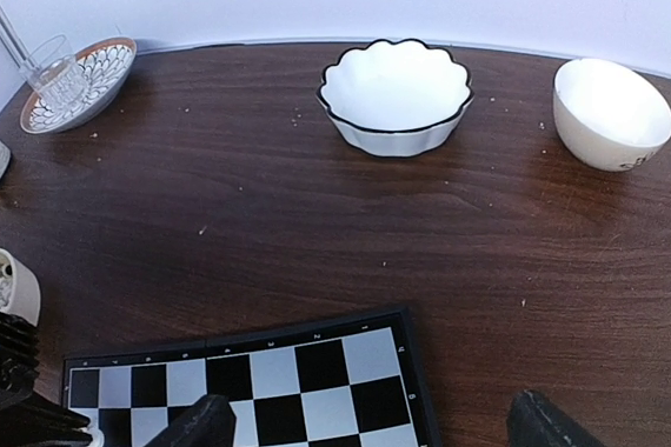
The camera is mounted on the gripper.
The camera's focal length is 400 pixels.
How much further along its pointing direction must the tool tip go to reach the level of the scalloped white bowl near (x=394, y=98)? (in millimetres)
336 mm
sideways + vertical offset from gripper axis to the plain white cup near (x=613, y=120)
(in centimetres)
right by 24.3 cm, up by 3.1 cm
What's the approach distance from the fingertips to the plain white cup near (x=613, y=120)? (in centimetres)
28.0 cm
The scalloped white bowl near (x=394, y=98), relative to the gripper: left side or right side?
right
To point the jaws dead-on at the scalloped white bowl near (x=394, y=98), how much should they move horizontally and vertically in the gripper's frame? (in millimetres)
right by 27 mm, up by 31 mm
